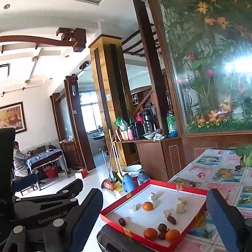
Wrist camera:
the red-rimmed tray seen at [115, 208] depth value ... 18.0 in
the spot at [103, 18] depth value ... 88.7 in
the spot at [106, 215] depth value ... 17.0 in
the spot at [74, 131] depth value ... 148.7 in
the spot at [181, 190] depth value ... 18.6 in
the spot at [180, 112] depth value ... 66.1 in
